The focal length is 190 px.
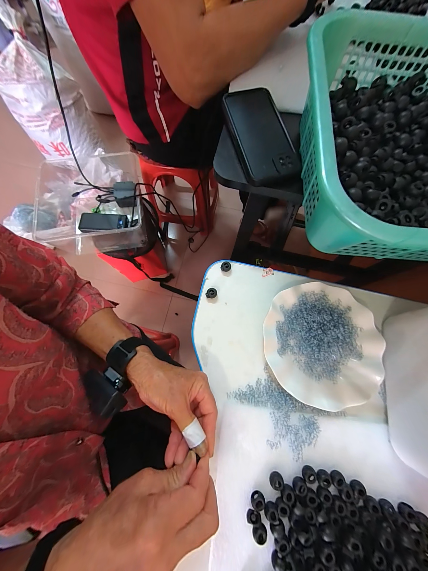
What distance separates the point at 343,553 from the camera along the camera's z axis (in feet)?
0.725

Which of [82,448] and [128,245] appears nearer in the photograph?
[82,448]

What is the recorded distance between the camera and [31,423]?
8.71 inches

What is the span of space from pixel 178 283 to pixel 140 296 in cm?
20.6

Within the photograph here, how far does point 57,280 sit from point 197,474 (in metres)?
0.302

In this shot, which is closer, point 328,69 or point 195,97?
point 328,69

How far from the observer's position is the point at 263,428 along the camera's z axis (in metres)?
0.270

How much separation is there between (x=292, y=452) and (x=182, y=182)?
1303 mm

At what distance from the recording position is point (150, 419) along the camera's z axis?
0.422 meters

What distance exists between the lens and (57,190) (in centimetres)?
99.9

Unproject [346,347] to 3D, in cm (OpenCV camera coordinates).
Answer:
(21.2, 9.8, 30.1)

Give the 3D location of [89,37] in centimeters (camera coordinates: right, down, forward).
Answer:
(-26.3, -52.4, 39.8)

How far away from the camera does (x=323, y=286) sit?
1.046 feet

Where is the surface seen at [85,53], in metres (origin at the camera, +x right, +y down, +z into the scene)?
(-0.289, -0.522, 0.423)

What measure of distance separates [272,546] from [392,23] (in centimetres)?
65.6

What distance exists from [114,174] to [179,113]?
0.696 metres

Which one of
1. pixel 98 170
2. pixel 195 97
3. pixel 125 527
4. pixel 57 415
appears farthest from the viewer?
pixel 98 170

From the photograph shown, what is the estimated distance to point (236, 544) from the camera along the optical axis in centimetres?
23.7

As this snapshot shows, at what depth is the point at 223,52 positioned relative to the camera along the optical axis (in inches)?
11.33

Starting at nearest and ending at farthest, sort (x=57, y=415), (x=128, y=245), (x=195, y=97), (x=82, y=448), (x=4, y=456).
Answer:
1. (x=4, y=456)
2. (x=57, y=415)
3. (x=82, y=448)
4. (x=195, y=97)
5. (x=128, y=245)

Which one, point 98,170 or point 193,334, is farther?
point 98,170

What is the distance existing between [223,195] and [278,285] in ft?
3.240

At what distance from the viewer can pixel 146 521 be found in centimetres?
15.8
